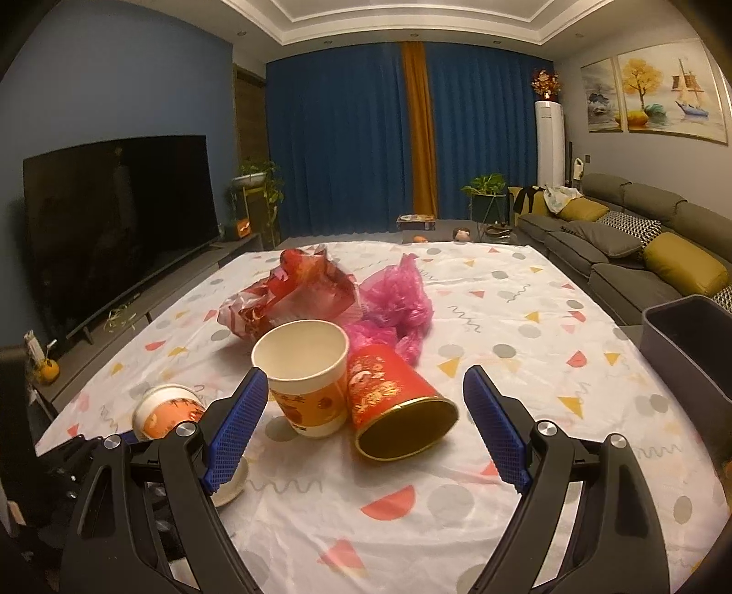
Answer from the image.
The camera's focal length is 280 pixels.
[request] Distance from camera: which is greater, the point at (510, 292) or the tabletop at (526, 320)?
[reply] point at (510, 292)
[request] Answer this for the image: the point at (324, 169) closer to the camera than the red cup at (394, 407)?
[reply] No.
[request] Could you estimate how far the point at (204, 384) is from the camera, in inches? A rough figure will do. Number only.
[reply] 11
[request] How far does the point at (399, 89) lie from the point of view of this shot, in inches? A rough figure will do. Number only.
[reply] 101
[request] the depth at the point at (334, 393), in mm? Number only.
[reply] 192
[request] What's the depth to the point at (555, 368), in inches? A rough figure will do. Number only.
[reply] 10
